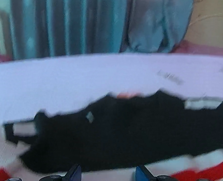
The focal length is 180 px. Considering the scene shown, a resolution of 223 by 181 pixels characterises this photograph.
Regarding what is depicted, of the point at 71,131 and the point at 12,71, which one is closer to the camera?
the point at 71,131

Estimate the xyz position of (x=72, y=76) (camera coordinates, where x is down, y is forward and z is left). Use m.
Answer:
(-0.029, 0.351, 0.075)

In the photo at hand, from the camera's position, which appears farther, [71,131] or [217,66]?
[217,66]

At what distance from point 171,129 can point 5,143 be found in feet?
0.658

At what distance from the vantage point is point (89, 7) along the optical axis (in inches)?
50.45

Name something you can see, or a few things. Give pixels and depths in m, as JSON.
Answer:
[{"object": "striped garment", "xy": [109, 141], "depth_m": 0.203}, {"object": "bed", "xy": [60, 82], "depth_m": 0.327}]

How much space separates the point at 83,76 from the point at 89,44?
1122 mm

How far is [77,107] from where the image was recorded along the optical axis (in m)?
0.261

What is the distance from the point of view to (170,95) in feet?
0.975

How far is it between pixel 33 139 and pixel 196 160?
18.6 cm

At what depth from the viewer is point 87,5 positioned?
4.168 ft

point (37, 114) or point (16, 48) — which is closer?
point (37, 114)

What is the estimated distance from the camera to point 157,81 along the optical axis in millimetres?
350

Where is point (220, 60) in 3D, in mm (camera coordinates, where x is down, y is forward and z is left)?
(-112, 516, -347)

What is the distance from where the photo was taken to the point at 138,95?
29.8cm

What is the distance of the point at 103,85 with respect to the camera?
32.2 centimetres

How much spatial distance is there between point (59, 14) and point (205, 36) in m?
1.334

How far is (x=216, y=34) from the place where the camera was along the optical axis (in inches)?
63.51
